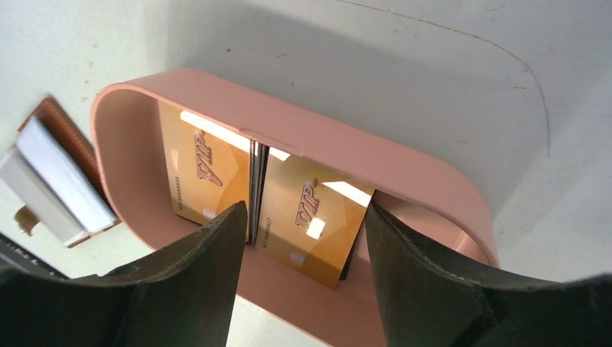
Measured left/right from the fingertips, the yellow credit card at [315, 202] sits 5 millimeters right.
